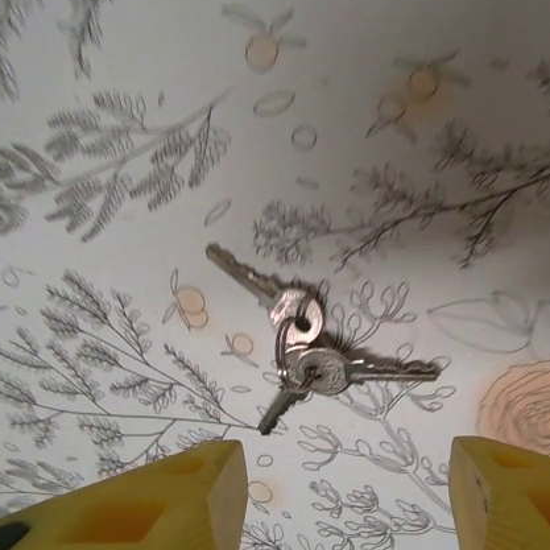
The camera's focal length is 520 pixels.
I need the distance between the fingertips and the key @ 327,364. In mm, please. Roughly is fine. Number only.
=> 54
